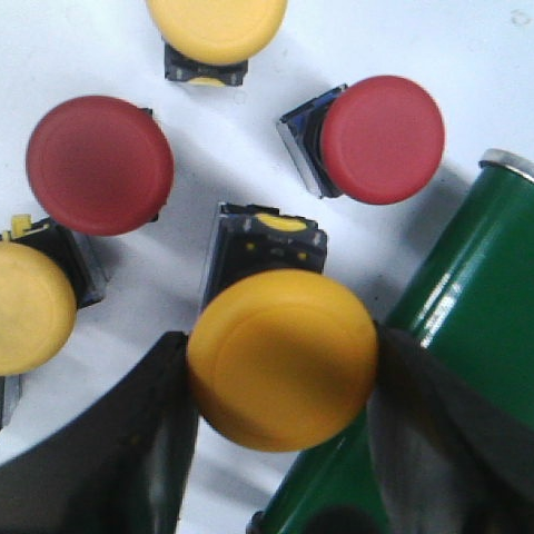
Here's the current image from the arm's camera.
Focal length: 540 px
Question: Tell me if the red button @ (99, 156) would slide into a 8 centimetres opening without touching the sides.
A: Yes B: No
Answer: A: Yes

